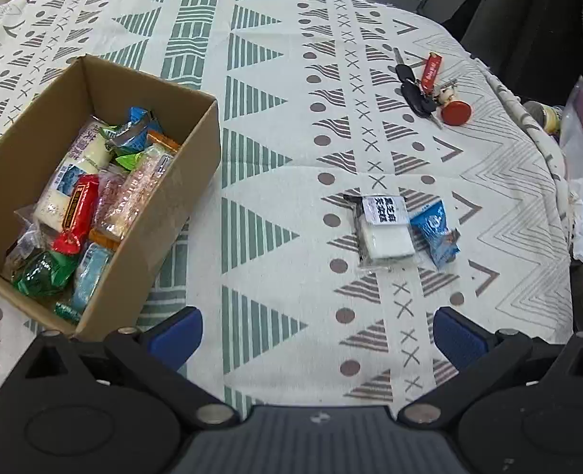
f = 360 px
Which object lies further away from the lens, point (389, 166) or point (72, 131)?
(1) point (389, 166)
(2) point (72, 131)
Answer: 1
Which is at a greater distance from the camera, point (48, 219) or point (290, 8)?
(1) point (48, 219)
(2) point (290, 8)
Answer: 2
Could you estimate how far point (169, 14) is from the camera?
(1) 42.7cm
(2) 85.2cm
Answer: 1
Measure how far point (72, 131) and point (234, 259) are from each other.
(1) 20.9cm
(2) 63.3cm
(3) 36.4cm
Answer: 1
What distance separates point (48, 219) from point (389, 166)?
(1) 13.8cm
(2) 22.0cm
(3) 35.0cm
(4) 55.7cm
Answer: 3
Estimate how far from the lens point (240, 242) is.
(1) 31.4cm
(2) 8.6cm
(3) 16.4cm
(4) 60.2cm
Answer: 1
From the camera, how far is point (234, 259)?
(1) 49.6cm
(2) 30.6cm
(3) 18.9cm
(4) 11.7cm
Answer: 2
